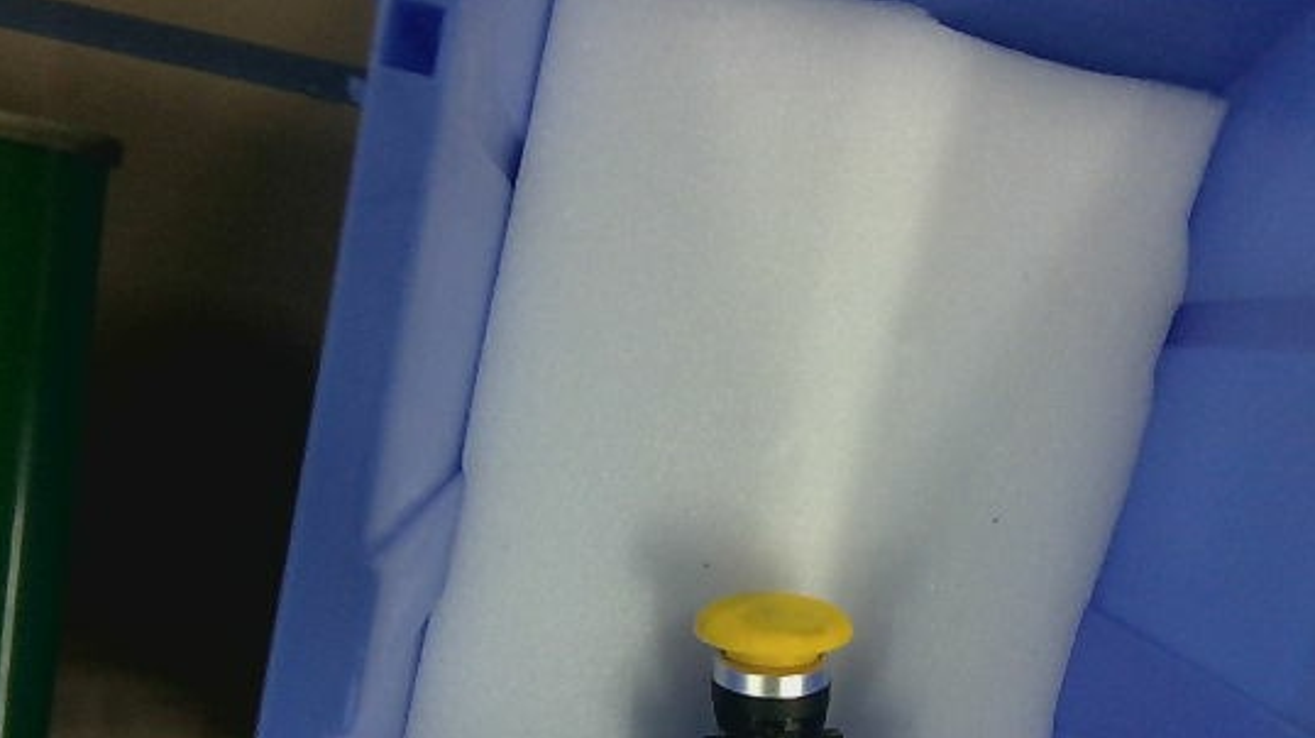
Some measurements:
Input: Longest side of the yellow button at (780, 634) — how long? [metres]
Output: Approx. 0.038m
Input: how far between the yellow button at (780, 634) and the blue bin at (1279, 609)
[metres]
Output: Approx. 0.109m
